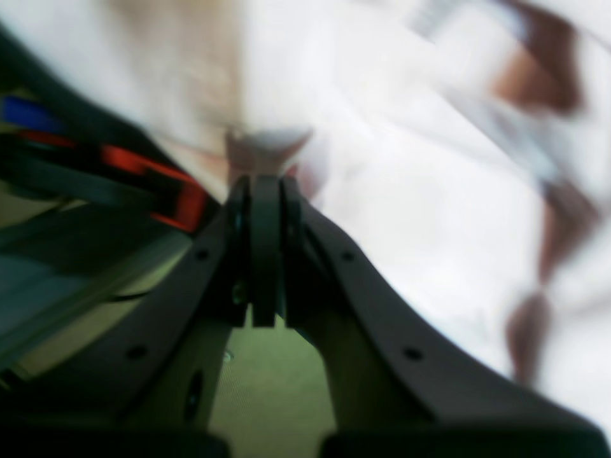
1. Compute the depth of the blurred T-shirt at <438, 159> in camera coordinates.
1. 14.1 cm
2. 48.6 cm
3. 26.2 cm
4. 90.1 cm
1
2. Looking at this photo, what's the depth of the spot at <217, 245>?
1. 8.8 cm
2. 17.8 cm
1
3. How much distance separates the camera from the spot at <396, 238>?
1. 27.5 cm
2. 15.5 cm
2
4. Which is at less depth: the spot at <342, 373> or the spot at <492, 299>?
1. the spot at <342, 373>
2. the spot at <492, 299>
1
5. Distance from camera to the spot at <322, 93>: does it exceed 6 cm?
1. No
2. Yes
2
